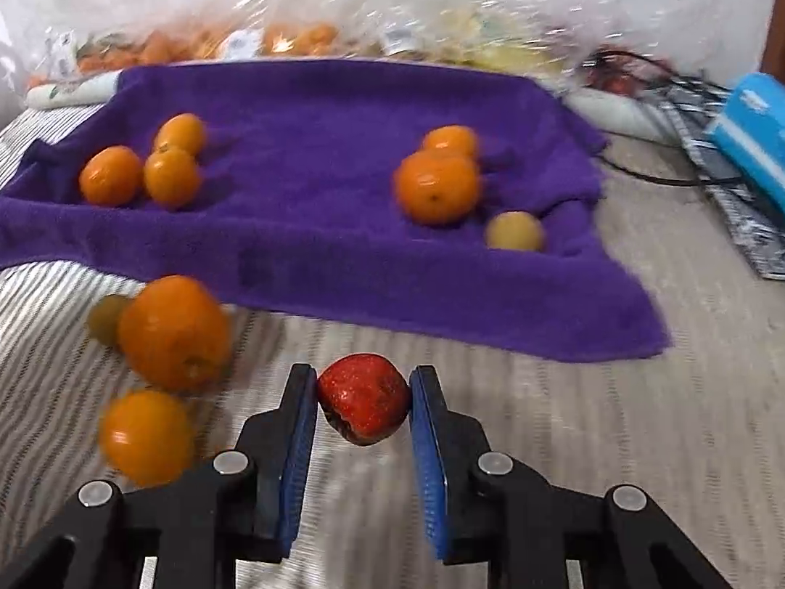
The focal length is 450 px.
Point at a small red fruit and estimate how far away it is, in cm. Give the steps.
Pixel: (363, 395)
Edges: (336, 362), (391, 433)
Size in the image = √((391 - 336)² + (433 - 362)²) = 90 px
Actual size ≈ 2.3 cm
Depth = focal length · actual size / size in the image = 450 · 2.3 / 90 = 11.5 cm
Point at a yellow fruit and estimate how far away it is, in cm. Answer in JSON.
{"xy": [508, 232], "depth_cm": 19.1}
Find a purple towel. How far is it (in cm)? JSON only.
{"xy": [372, 264], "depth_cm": 17.5}
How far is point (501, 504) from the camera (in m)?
0.068
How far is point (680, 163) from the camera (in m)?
0.288
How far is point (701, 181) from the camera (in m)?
0.246
